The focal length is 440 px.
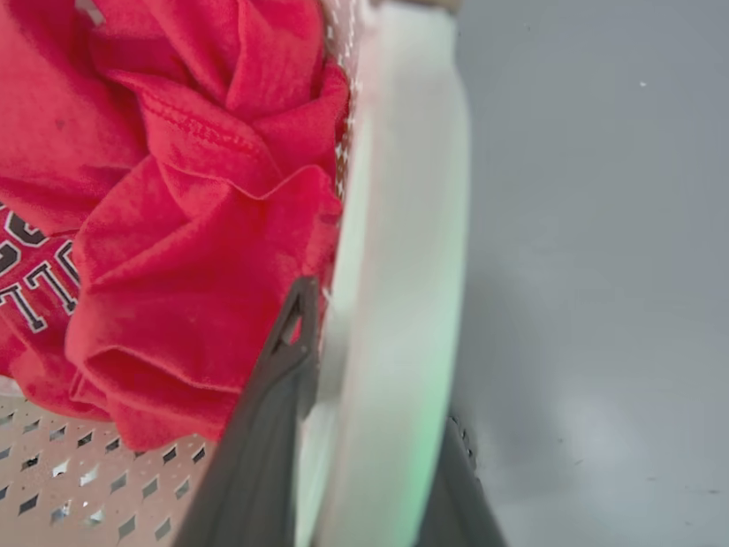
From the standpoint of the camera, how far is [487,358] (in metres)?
0.442

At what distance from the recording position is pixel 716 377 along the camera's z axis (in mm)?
432

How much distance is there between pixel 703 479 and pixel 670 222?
1.024ft

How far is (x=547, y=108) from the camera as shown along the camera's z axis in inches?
13.21

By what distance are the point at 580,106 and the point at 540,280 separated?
5.78 inches

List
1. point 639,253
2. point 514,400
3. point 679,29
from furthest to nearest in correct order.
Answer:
1. point 514,400
2. point 639,253
3. point 679,29

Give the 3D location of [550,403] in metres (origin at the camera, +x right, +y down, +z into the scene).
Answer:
(0.187, 0.132, 0.461)

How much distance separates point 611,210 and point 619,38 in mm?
129

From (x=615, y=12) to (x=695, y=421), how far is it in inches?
15.56

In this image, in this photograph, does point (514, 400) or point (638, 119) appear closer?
point (638, 119)

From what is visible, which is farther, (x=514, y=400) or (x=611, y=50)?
(x=514, y=400)

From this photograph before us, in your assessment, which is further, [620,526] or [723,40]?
[620,526]

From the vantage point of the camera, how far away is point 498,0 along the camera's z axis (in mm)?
305

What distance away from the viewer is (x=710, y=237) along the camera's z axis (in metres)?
0.373

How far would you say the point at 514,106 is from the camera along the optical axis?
1.103ft

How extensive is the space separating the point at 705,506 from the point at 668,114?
1.461 feet

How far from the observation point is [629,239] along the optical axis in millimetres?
379

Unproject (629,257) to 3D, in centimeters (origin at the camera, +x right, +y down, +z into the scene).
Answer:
(22.4, -1.4, 38.7)

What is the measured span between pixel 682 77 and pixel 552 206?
12.3cm

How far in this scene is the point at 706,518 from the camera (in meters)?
0.515

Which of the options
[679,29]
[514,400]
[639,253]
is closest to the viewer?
[679,29]

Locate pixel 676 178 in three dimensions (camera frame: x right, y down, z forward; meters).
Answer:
(0.242, -0.075, 0.353)

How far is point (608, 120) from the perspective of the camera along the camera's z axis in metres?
0.337
